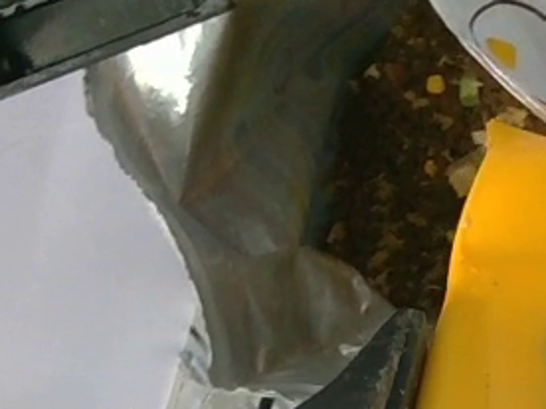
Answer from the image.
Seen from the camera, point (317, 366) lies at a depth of 33.0 centimetres.
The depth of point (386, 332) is 12.8 centimetres.
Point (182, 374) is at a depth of 92.4 centimetres.
